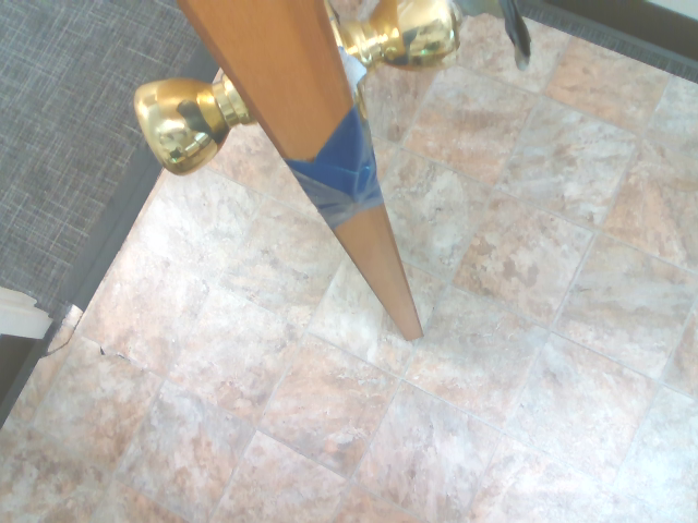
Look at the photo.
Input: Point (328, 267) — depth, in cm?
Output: approximately 111.1 cm
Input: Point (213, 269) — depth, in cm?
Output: approximately 113.0 cm
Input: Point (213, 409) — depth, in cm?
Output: approximately 108.8 cm
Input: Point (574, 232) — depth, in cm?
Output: approximately 108.3 cm
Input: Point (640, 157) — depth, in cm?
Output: approximately 109.8 cm
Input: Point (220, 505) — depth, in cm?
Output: approximately 105.4 cm
